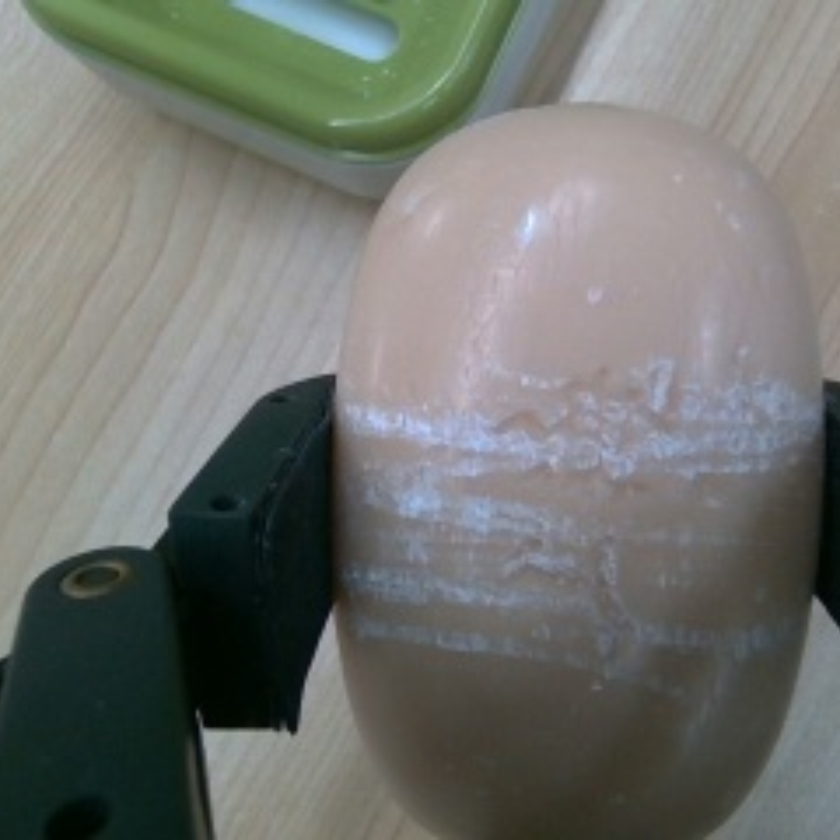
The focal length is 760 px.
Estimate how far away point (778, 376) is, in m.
0.076
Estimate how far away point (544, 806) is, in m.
0.076
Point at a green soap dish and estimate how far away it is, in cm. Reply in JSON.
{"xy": [334, 82], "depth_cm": 12.9}
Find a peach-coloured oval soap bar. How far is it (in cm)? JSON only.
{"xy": [579, 411], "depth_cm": 7.3}
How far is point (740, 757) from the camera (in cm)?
7.9
